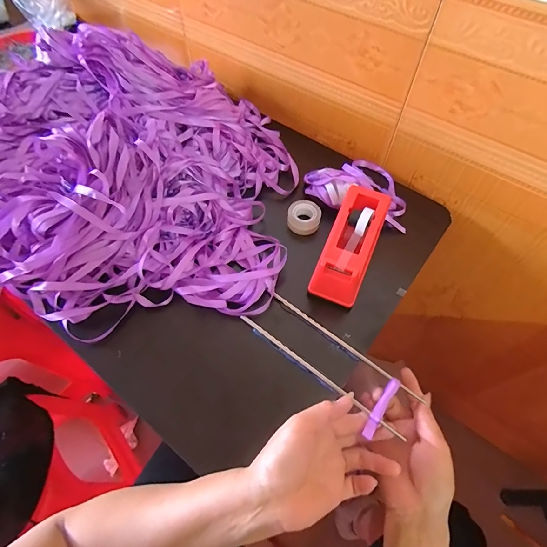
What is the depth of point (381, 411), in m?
0.36
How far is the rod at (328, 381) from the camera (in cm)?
39.0
